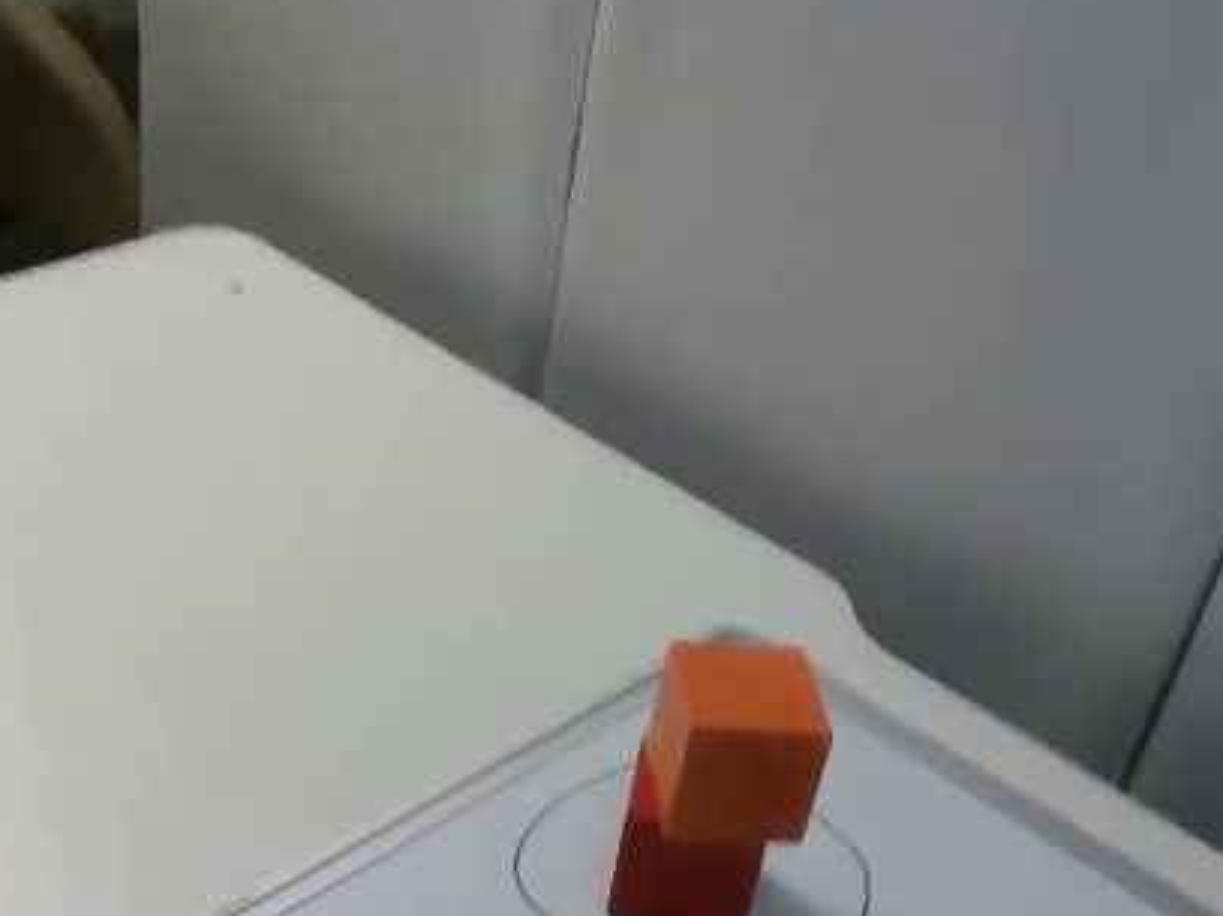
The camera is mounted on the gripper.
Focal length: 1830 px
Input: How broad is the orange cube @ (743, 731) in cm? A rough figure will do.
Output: That'd be about 6 centimetres.
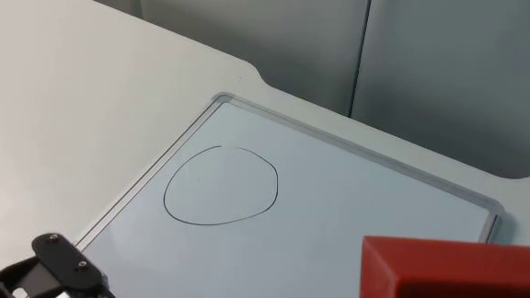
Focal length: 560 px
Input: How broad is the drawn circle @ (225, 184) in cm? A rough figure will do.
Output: That'd be about 13 centimetres.
